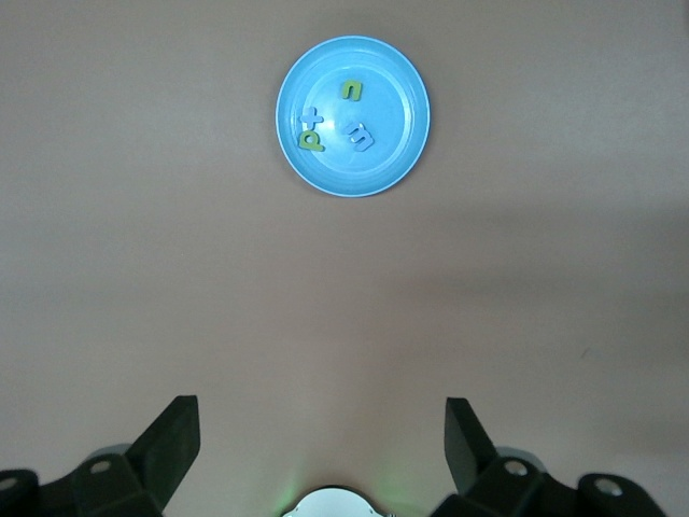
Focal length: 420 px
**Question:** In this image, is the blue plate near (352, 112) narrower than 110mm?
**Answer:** No

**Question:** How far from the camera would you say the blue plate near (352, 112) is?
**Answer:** Looks like 555mm.

